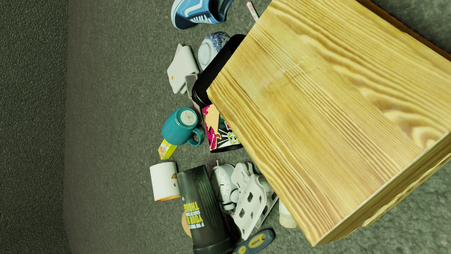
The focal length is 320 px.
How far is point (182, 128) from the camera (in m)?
0.83
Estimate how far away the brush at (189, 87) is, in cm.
85.5
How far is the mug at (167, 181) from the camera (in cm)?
99.0
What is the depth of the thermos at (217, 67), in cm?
70.8
